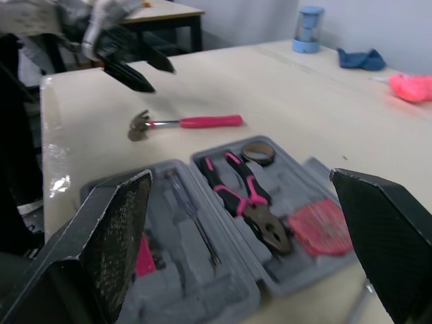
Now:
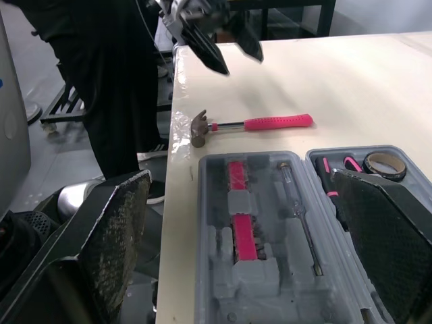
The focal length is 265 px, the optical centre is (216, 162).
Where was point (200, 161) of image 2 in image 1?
[81, 191]
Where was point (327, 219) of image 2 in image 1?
[217, 212]
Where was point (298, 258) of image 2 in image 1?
[197, 256]
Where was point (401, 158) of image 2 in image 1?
[270, 144]
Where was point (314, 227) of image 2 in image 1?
[207, 222]
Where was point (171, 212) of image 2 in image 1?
hidden
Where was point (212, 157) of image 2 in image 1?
[95, 182]
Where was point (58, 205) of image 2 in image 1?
out of view
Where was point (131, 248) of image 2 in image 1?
on the gripper
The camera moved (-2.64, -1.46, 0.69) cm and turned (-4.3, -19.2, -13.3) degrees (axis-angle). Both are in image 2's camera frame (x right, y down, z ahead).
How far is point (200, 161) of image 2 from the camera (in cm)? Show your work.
Same point in image 1: (81, 191)
Lens distortion: small
Corrected for the turn = (81, 191) rotated by (4.3, 19.2, 13.3) degrees = (179, 150)
Disparity in x = 179 − 200 = -21 px
Pixels from centre = 179 − 216 = -37 px
Depth = (focal length × move right − pixels from centre × move ahead) / disparity = (265 × (-2.64) − (-37) × 0.69) / (-21) = (-699.6 − (-25.53)) / (-21) = -674.07 / (-21) = 32.1 cm
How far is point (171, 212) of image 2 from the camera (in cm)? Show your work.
Same point in image 1: hidden, so can't triangulate
Depth ≈ 28.8 cm
